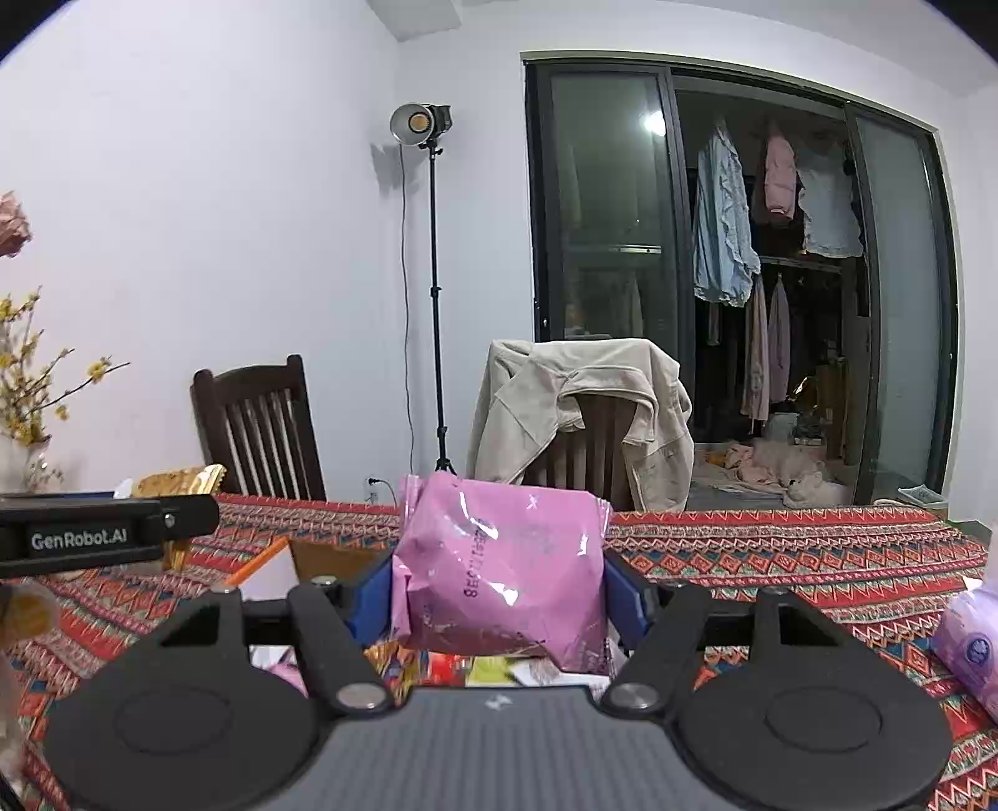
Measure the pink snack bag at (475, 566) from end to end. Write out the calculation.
Physical span ~ 5.8 cm
Opposite edges: (394, 555), (601, 584)
Span in the image = sqrt((601 - 394)**2 + (584 - 555)**2) = 209 px
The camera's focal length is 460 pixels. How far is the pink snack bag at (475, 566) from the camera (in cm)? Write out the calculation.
Depth = focal length * physical span / span in the image = 460 * 5.8 / 209 = 12.8 cm
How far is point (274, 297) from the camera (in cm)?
106.7
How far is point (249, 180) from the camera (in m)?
0.892
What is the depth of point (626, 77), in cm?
155.0
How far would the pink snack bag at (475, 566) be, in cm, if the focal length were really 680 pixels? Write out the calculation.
Depth = focal length * physical span / span in the image = 680 * 5.8 / 209 = 18.9 cm
